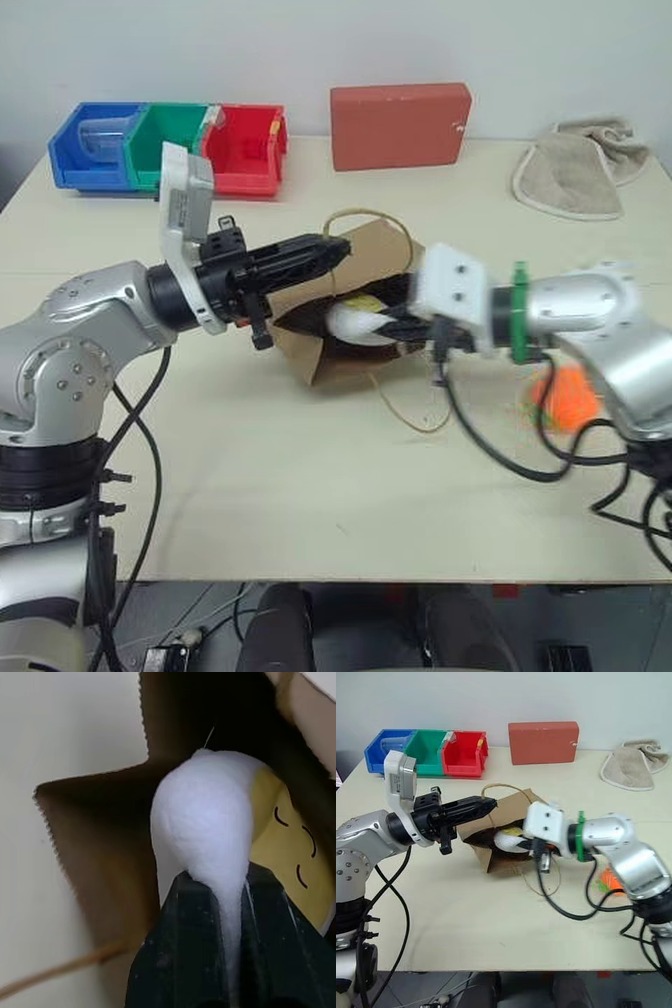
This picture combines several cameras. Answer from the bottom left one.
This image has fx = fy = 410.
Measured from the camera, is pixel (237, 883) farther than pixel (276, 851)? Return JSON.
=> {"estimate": false}
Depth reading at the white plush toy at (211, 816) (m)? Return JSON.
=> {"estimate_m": 0.084}
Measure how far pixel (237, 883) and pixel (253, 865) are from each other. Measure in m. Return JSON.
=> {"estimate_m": 0.011}
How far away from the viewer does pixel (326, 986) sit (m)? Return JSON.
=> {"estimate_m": 0.060}
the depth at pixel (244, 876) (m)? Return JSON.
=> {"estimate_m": 0.081}
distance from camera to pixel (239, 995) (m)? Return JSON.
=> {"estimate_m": 0.073}
